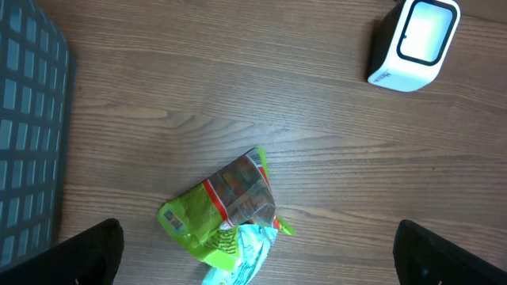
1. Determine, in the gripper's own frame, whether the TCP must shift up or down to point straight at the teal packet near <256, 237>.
The gripper should go down.
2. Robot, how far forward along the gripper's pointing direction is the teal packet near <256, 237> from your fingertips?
Looks like 18.2 cm.
